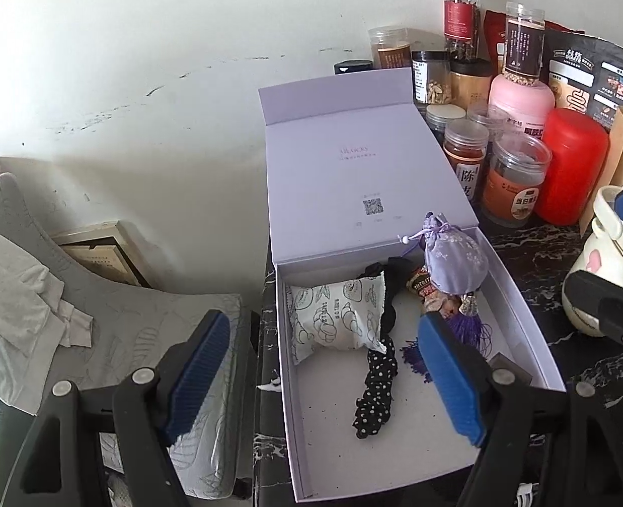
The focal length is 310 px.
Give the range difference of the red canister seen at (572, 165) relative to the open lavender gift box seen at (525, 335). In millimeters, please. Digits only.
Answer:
46
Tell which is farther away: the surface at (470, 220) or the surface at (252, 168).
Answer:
surface at (252, 168)
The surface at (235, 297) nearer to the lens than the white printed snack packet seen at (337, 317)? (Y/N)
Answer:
N.
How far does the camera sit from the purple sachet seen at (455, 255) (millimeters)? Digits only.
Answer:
246
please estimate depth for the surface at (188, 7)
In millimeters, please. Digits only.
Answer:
344
